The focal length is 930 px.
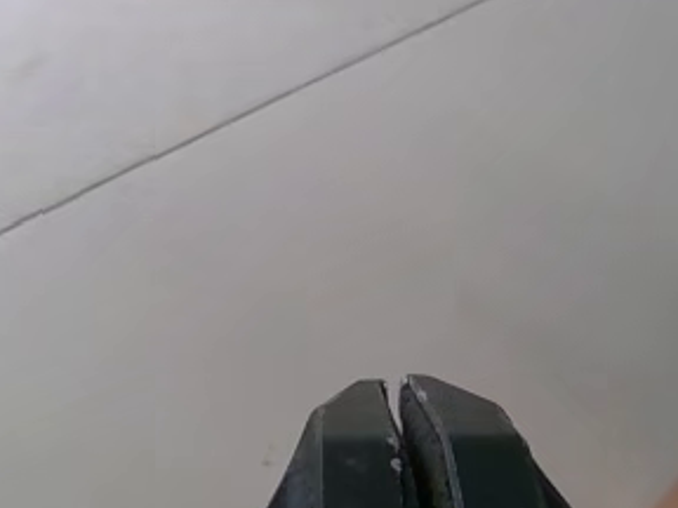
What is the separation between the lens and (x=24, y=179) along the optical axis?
0.27 m

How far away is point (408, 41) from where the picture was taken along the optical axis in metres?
0.38

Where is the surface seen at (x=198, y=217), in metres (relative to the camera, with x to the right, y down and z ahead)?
(-0.041, -0.011, 0.276)

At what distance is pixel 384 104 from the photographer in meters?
0.34

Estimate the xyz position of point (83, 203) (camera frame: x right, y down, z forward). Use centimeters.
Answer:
(-7.4, -1.5, 26.9)

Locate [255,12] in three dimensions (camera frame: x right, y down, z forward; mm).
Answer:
(-33, -93, 369)

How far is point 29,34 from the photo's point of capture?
1.055ft

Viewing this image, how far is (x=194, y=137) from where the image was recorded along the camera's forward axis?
306mm

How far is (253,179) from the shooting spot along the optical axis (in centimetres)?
29.6

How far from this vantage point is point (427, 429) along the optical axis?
76 millimetres

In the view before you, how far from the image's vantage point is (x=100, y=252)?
25.5 cm

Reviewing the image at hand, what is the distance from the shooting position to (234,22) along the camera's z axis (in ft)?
1.18
